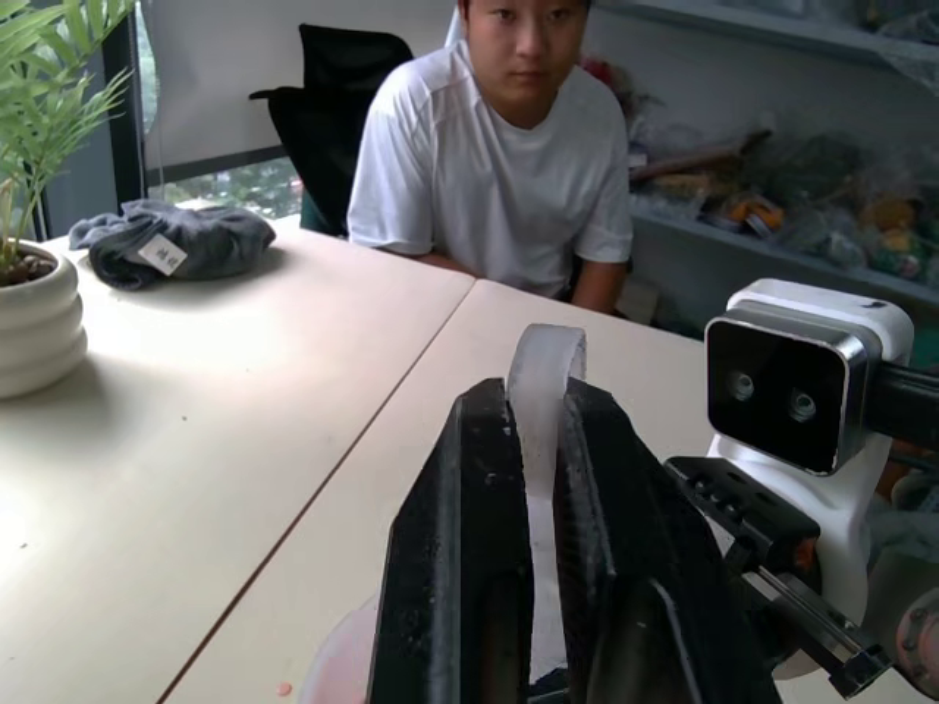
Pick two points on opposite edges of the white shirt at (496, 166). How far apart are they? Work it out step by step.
True span: about 45.4 cm
Opposite edges: (364, 136), (626, 196)
Span in the image = sqrt((626 - 364)^2 + (196 - 136)^2) = 269 px
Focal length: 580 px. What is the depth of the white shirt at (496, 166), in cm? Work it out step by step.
Distance from the camera = focal length * true span / span in the image = 580 * 45.4 / 269 = 97.9 cm
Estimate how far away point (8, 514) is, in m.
0.288
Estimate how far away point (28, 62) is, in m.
0.275
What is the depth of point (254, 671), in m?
0.247
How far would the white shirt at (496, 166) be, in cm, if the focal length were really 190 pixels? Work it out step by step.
Distance from the camera = focal length * true span / span in the image = 190 * 45.4 / 269 = 32.1 cm
